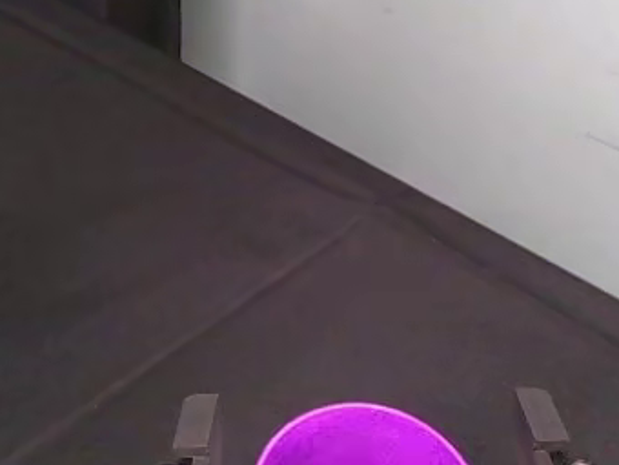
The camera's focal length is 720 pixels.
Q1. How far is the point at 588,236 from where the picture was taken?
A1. 27.3 in.

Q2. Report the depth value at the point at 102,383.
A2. 13.2 in.

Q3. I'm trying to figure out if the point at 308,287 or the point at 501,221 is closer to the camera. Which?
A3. The point at 308,287.

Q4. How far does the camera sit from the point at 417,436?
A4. 8.5 in.

